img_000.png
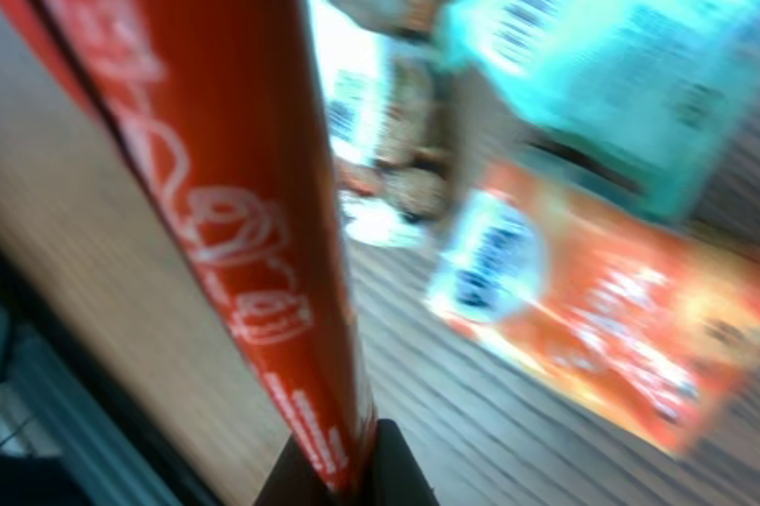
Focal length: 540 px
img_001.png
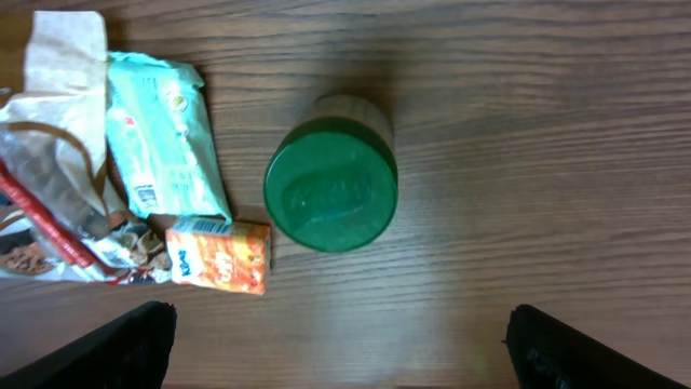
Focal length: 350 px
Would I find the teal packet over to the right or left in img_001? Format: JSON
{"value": "left"}

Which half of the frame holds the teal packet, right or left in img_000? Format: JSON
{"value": "right"}

